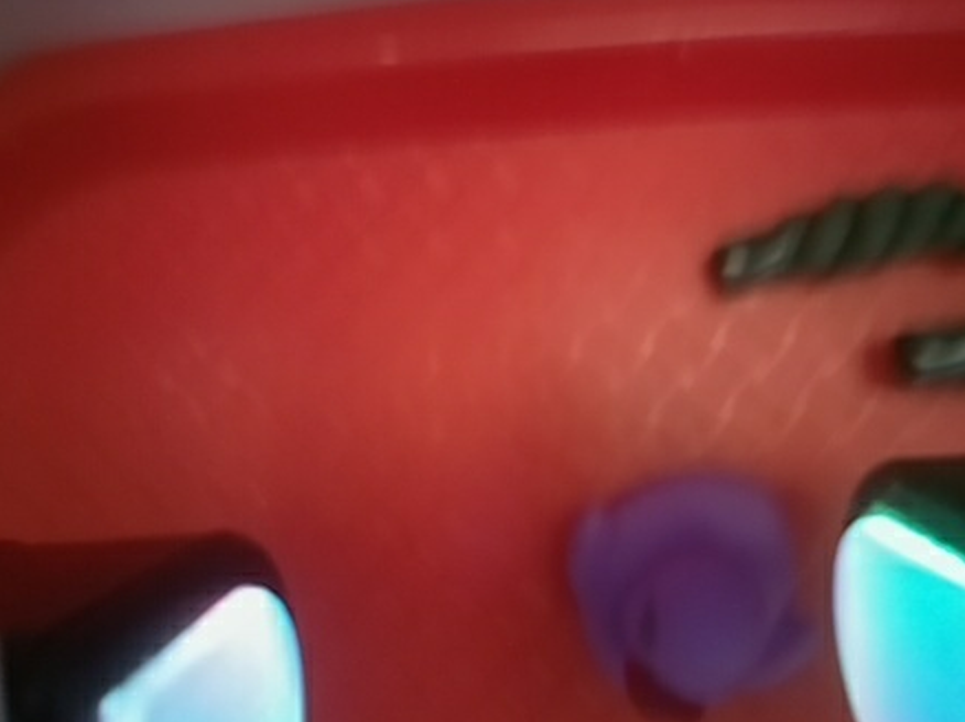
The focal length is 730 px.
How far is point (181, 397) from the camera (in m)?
0.114
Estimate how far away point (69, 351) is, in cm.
11.5
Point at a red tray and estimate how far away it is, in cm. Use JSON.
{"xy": [340, 287], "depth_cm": 11.5}
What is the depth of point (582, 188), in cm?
11.6
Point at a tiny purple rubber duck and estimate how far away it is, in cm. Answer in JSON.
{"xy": [684, 566], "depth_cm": 10.8}
